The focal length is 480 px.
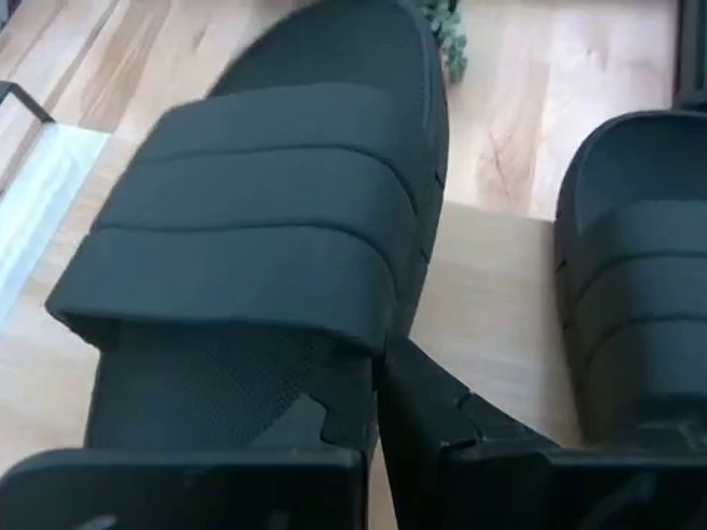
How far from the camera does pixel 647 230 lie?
162 mm

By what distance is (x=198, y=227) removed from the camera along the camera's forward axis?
0.402ft

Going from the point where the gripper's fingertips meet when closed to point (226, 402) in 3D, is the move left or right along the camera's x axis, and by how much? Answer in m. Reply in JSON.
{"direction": "left", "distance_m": 0.035}

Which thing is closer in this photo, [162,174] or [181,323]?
[181,323]

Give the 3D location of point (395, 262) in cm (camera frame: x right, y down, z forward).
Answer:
(1.0, 0.0, 11.5)

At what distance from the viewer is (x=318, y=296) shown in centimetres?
10.5

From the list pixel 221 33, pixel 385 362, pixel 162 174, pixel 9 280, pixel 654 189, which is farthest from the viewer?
pixel 221 33

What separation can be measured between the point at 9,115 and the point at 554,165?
38.1 cm

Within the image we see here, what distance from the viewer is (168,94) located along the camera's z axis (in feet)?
1.57

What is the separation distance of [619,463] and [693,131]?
0.21 meters

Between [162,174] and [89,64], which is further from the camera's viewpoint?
[89,64]

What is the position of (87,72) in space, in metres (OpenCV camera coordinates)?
(-0.294, -0.213, 0.509)

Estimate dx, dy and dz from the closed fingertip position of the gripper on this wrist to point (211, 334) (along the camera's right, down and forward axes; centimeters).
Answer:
(-4.0, -0.1, 0.9)

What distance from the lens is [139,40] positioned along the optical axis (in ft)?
1.71

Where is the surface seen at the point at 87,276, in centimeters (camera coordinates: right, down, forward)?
(-7.0, 0.3, 12.1)

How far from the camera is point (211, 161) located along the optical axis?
0.439ft

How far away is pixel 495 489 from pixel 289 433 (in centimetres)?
2.7

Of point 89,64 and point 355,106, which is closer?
point 355,106

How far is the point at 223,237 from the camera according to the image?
11.9 cm

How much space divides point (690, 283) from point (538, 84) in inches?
13.39

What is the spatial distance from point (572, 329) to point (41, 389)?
0.23 meters

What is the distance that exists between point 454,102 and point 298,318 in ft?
1.25

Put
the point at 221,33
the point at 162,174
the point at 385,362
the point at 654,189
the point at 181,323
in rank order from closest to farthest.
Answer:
the point at 385,362
the point at 181,323
the point at 162,174
the point at 654,189
the point at 221,33

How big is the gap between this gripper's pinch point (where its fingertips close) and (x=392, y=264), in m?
0.02

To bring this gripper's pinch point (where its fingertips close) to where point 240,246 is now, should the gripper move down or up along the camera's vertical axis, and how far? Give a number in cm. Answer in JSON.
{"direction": "up", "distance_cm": 2.4}

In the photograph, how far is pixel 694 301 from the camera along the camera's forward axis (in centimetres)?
14.1

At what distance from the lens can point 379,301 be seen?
0.11m
